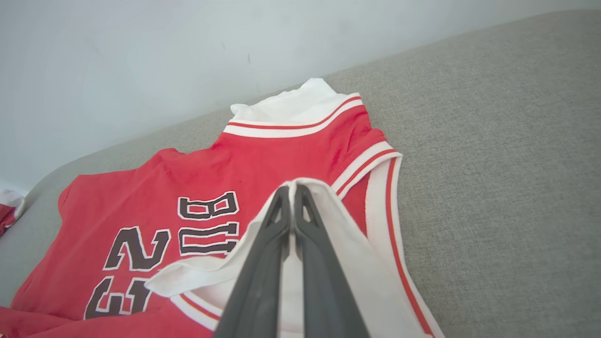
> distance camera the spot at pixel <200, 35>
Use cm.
40.4 centimetres.
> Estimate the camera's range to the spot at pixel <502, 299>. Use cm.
11.9 centimetres.
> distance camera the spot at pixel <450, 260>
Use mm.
137 millimetres.
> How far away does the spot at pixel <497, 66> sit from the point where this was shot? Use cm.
21.2 centimetres.
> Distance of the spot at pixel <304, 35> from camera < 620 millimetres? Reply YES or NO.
YES.
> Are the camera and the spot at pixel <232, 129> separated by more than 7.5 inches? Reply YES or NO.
YES.
